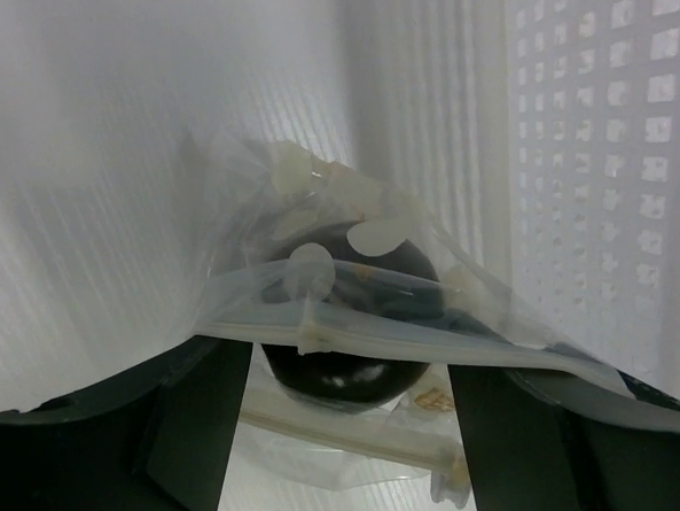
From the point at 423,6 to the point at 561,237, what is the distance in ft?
0.348

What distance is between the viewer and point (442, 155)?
195 mm

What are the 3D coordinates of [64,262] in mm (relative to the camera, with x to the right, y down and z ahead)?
(-90, 2, 145)

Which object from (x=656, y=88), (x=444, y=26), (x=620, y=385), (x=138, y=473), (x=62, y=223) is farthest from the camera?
(x=444, y=26)

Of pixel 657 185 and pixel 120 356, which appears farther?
pixel 120 356

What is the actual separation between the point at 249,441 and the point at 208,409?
91mm

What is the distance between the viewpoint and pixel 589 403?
71 mm

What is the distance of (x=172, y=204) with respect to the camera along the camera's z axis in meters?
0.155

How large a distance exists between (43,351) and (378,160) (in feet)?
0.459

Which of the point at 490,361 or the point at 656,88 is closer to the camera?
the point at 490,361

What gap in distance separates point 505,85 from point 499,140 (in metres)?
0.024

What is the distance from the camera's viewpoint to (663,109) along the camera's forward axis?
0.116 m

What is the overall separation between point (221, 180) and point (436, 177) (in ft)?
0.302

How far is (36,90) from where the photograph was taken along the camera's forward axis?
13.2 centimetres

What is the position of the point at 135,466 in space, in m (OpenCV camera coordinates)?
(-0.032, 0.033, 0.070)

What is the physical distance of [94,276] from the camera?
0.150 m

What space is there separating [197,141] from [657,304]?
0.153m

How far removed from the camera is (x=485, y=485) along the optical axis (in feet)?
0.328

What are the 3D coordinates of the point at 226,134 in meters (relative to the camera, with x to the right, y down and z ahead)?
(-0.040, -0.042, 0.157)

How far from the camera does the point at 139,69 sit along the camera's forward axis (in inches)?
5.58

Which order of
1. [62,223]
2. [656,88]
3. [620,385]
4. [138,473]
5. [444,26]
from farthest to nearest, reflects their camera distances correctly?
[444,26] > [62,223] > [656,88] > [620,385] > [138,473]

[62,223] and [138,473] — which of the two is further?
[62,223]

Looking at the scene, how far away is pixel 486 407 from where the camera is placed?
0.098 m
